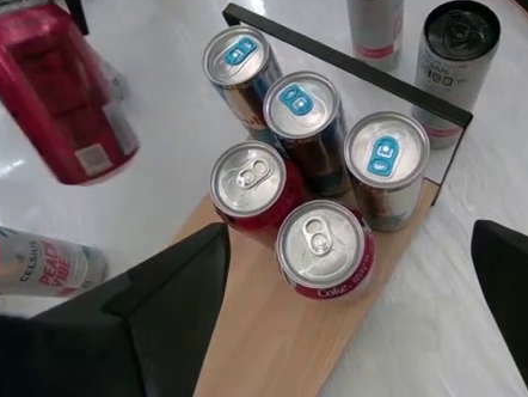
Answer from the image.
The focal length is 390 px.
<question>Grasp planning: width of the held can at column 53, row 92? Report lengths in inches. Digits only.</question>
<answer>2.7</answer>
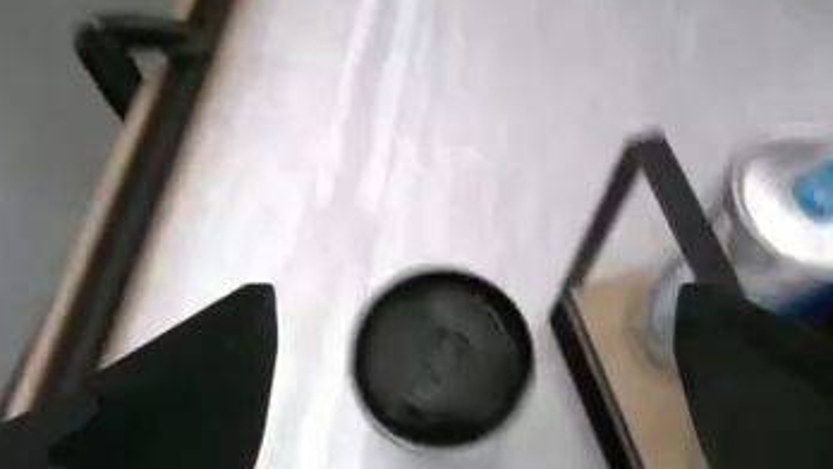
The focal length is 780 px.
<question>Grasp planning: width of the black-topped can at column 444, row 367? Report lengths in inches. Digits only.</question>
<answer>2.0</answer>
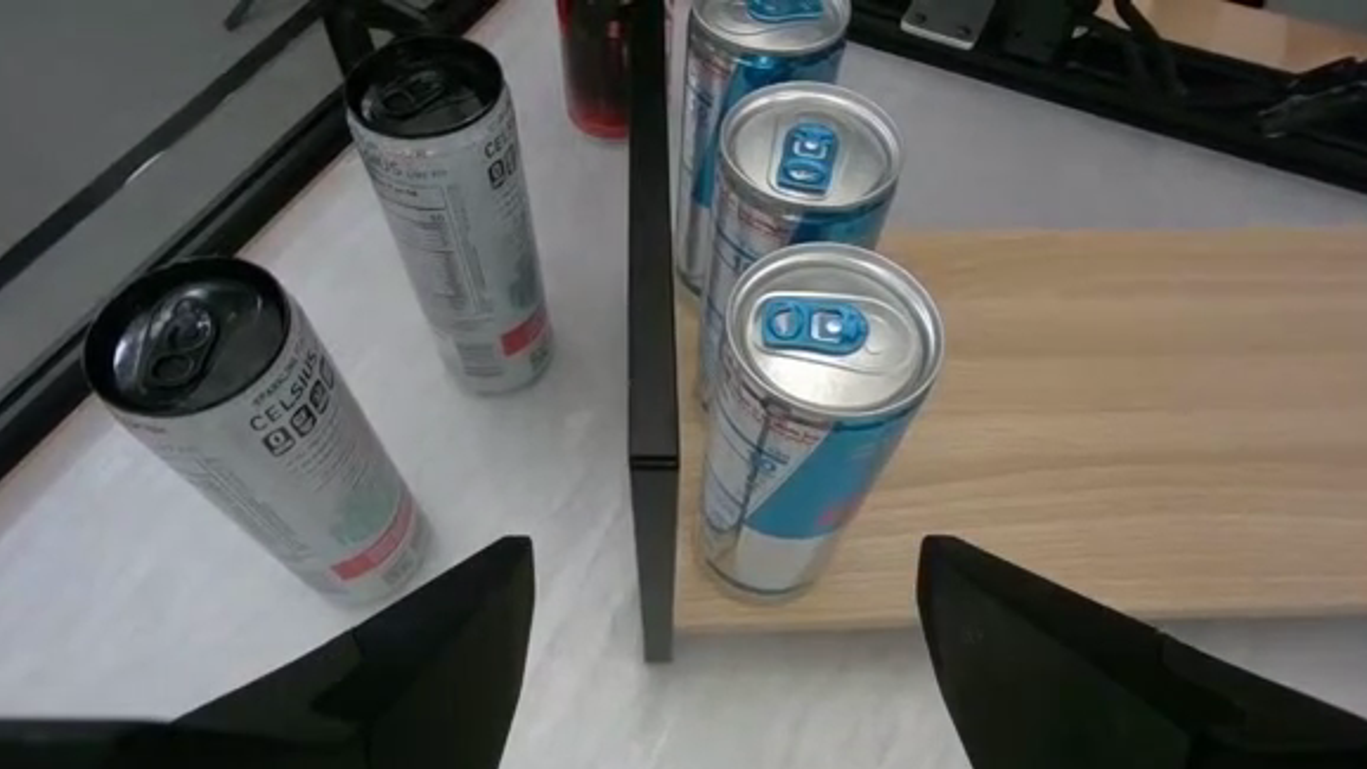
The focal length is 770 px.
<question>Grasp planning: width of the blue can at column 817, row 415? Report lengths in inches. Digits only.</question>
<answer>2.0</answer>
